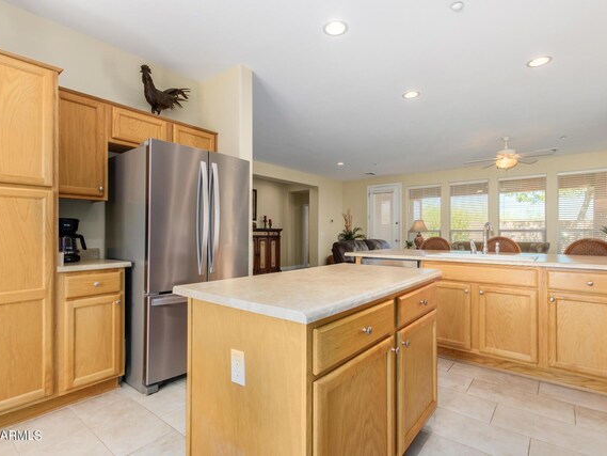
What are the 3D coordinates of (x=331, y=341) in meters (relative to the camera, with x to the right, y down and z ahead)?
(0.09, 0.35, 0.98)

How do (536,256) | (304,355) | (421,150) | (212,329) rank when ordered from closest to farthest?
1. (304,355)
2. (212,329)
3. (536,256)
4. (421,150)

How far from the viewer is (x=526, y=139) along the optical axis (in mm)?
4953

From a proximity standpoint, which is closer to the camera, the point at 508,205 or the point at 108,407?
the point at 108,407

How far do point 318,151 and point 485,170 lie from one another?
3899mm

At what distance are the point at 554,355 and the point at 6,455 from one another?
132 inches

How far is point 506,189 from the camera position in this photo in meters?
6.68

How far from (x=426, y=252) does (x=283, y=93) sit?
2.27 m

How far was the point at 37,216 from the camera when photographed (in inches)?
72.6

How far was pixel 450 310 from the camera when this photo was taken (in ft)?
8.77

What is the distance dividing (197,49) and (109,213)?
4.94 ft

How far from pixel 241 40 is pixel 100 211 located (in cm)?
176

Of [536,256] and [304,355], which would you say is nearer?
[304,355]

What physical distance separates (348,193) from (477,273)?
678 centimetres

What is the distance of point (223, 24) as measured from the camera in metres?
2.25

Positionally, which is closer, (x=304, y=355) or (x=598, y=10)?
(x=304, y=355)

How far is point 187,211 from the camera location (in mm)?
2281

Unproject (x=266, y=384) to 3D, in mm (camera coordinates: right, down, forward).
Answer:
(-118, 498, 1000)

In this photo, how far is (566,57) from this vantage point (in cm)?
261

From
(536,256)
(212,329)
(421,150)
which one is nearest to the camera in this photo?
(212,329)

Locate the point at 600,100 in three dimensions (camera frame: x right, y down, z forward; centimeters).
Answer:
(331, -142, 346)

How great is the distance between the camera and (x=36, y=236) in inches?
72.3

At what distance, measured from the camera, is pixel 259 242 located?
23.7 ft
